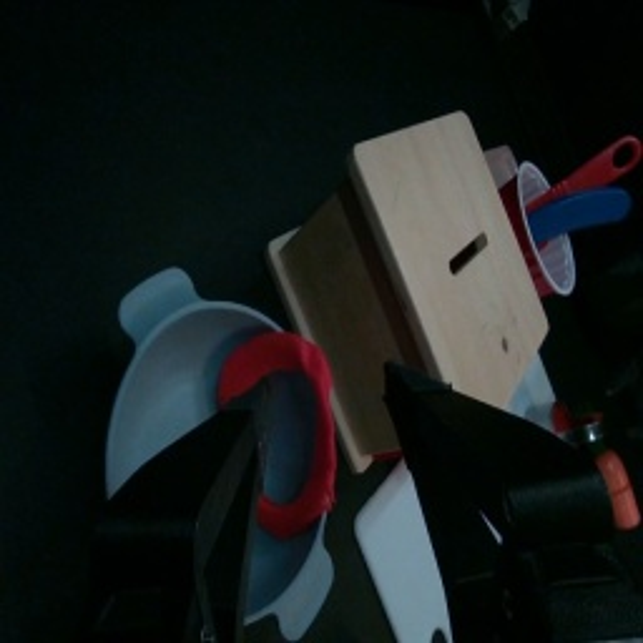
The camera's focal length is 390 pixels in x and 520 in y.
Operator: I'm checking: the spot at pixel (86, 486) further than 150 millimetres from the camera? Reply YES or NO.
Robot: YES
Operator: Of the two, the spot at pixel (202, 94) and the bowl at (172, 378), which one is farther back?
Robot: It would be the spot at pixel (202, 94).
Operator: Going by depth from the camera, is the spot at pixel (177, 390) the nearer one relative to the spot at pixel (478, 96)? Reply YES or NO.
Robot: YES
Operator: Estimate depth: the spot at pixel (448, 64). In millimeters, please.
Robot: 509 millimetres or so.
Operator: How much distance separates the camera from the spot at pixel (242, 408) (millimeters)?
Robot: 114 millimetres.
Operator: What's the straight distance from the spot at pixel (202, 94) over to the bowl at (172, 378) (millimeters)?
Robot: About 164 millimetres.
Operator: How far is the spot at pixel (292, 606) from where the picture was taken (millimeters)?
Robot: Maybe 226 millimetres.
